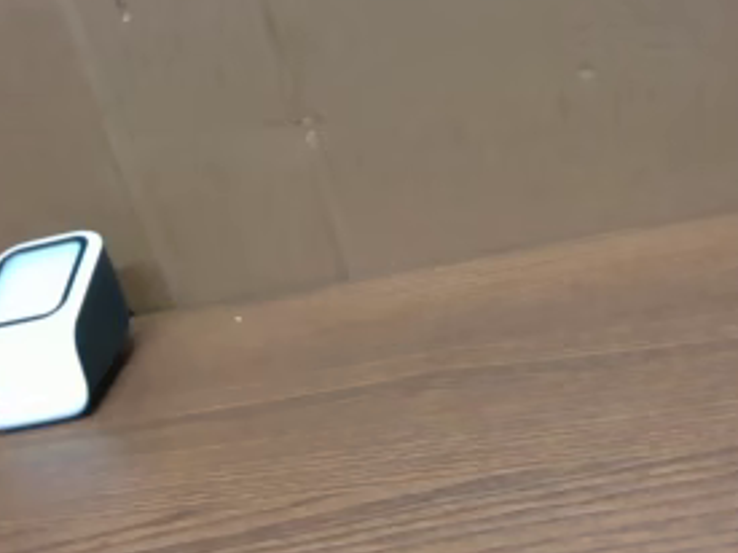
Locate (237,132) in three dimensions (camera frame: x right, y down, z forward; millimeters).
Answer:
(-94, -102, 629)

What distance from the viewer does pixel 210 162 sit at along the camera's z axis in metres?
0.643

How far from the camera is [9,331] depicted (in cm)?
56.2

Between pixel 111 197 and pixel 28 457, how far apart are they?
8.57 inches

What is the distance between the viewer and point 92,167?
26.03 inches

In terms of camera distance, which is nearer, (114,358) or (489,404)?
(489,404)

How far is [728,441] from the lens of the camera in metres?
0.380

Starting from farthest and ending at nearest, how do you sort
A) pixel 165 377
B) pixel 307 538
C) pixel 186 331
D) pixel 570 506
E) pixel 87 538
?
pixel 186 331 > pixel 165 377 > pixel 87 538 > pixel 307 538 > pixel 570 506

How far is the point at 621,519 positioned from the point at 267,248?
379 mm

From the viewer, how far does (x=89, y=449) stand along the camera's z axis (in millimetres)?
528

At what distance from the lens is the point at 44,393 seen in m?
0.559

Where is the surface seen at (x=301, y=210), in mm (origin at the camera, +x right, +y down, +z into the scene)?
(-49, -48, 646)

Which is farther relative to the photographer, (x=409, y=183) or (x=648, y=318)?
(x=409, y=183)

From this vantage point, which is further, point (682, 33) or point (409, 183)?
point (409, 183)

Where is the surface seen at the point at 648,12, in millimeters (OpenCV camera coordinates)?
(175, -165, 546)

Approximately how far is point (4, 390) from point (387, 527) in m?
0.300

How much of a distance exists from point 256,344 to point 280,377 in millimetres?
60

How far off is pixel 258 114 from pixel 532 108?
190 millimetres

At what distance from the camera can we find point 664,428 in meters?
0.401

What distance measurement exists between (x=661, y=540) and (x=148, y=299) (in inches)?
18.76

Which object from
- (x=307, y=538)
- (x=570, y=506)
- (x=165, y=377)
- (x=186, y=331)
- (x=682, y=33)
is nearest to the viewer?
(x=570, y=506)

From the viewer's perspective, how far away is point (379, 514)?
0.399 metres

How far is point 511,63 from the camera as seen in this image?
57.5 cm
